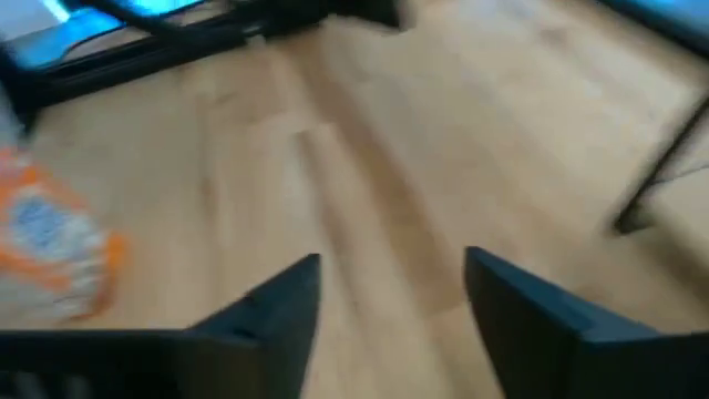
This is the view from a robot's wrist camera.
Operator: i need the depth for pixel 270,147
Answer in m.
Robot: Approximately 0.377 m
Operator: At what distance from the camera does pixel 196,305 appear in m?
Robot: Approximately 0.281 m
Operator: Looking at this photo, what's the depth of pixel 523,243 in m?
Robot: Approximately 0.274 m
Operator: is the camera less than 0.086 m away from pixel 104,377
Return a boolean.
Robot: True
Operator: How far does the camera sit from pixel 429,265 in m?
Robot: Approximately 0.274 m
